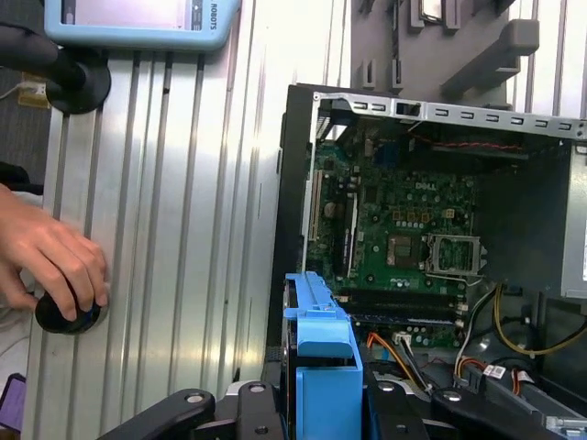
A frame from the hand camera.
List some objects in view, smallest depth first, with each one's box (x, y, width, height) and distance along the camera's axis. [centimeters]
light blue tablet device: [44, 0, 196, 51], 43.1 cm
green motherboard: [300, 142, 177, 204], 45.2 cm
grey computer side panel: [349, 0, 159, 105], 47.0 cm

